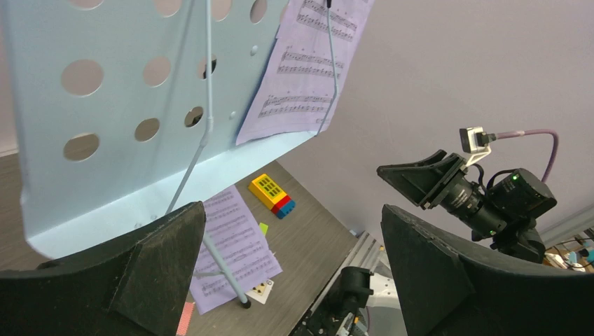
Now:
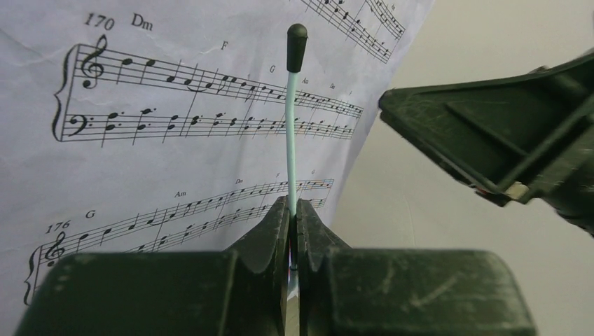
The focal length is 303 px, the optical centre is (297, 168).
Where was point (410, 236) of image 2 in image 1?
[386, 129]
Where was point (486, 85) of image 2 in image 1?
moved
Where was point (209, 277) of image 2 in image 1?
on the gripper
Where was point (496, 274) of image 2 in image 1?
on the gripper
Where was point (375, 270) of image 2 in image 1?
on the gripper
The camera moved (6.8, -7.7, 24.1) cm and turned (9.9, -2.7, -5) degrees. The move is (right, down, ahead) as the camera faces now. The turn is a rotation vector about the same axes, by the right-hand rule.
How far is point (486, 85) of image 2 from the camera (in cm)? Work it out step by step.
In image 1: it moved, so can't triangulate
Depth ≈ 16.2 cm
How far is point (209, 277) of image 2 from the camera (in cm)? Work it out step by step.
In image 1: it moves with the camera, so can't triangulate
Depth ≈ 3.5 cm
